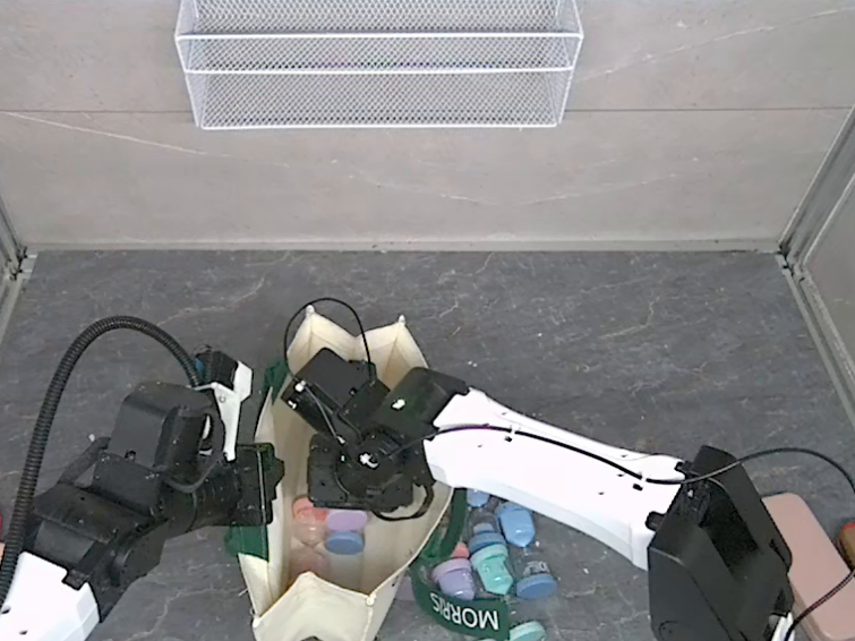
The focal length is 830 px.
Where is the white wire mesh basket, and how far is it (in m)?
(302, 67), 0.899 m
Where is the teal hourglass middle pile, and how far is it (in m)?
(488, 558), 0.891 m
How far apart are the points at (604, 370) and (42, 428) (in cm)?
76.4
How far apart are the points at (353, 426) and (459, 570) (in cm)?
29.4
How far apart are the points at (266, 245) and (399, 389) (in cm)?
65.6
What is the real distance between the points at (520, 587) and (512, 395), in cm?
27.1
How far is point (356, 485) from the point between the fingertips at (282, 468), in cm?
8.1
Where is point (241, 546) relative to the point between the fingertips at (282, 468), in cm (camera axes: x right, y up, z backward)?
-2.7, -5.4, 7.7
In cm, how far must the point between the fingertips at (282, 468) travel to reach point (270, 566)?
10.0
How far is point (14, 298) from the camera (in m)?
1.21
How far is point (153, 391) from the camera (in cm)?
59.9
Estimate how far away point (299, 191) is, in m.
1.19
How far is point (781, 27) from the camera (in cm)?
100.3
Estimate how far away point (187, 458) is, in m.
0.61
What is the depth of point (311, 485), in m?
0.78
